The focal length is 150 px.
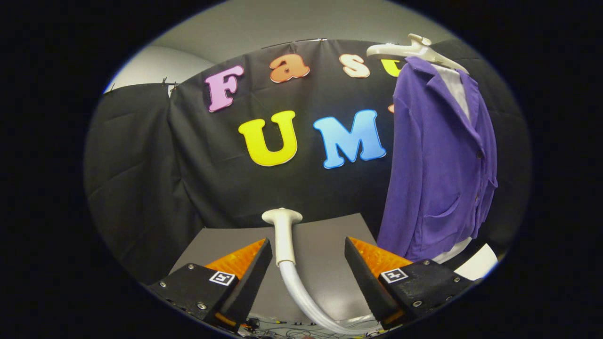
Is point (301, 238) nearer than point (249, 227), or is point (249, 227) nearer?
point (301, 238)

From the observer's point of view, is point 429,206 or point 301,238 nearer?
point 429,206

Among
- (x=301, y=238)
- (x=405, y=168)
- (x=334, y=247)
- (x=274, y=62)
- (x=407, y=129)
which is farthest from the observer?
(x=274, y=62)

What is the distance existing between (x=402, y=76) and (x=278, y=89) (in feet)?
2.219

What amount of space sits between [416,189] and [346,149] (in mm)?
564

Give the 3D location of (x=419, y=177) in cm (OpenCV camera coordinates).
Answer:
(21.9, 0.4, 23.8)

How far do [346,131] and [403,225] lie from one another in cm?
61.5

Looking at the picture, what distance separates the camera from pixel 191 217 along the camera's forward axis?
73.3 cm

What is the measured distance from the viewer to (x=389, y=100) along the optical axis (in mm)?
713

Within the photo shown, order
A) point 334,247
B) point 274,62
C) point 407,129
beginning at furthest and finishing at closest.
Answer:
1. point 274,62
2. point 334,247
3. point 407,129

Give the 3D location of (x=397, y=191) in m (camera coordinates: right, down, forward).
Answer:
(0.198, 0.040, 0.291)

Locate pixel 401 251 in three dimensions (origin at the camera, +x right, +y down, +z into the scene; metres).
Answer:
(0.245, 0.224, 0.295)

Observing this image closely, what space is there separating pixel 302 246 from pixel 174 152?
3.096 ft

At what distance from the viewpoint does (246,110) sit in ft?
2.349

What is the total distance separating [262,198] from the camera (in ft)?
2.709

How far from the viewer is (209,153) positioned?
2.465 feet

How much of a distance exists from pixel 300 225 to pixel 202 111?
887 mm

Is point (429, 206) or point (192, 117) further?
point (192, 117)

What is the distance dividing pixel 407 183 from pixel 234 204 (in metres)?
0.854

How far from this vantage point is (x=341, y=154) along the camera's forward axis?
2.582ft

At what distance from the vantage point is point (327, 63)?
25.77 inches

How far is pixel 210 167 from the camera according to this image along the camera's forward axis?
76.7cm

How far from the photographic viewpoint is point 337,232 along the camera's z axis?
339 millimetres
